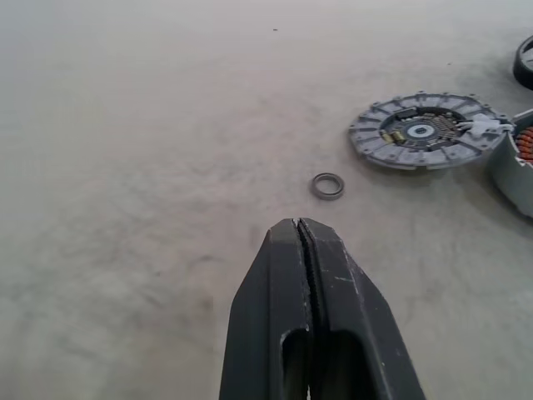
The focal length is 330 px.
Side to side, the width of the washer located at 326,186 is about 1.9 centimeters.
